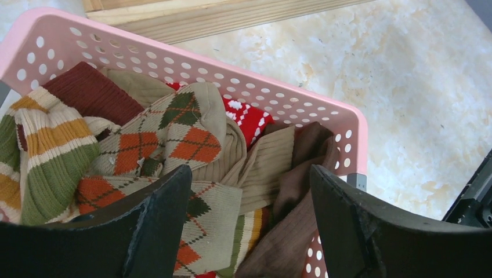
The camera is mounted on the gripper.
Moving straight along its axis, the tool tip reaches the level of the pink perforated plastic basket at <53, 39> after 0.106 m.
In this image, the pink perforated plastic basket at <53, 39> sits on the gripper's left.
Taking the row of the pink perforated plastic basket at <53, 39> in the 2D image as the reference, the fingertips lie below it.
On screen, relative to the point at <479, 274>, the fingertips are higher.
